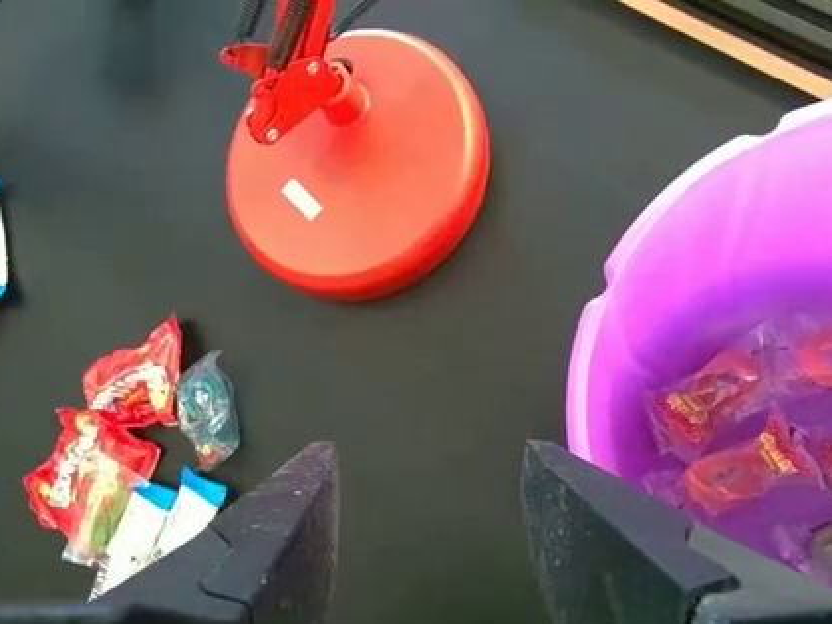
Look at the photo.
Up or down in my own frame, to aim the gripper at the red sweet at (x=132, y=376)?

down

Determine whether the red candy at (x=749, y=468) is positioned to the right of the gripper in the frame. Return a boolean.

true

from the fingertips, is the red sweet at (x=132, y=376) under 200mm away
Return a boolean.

false

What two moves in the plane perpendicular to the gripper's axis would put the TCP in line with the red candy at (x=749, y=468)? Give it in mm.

right 143 / down 80

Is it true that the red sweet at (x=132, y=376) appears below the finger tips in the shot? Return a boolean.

false

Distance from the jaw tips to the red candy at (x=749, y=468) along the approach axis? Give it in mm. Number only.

138

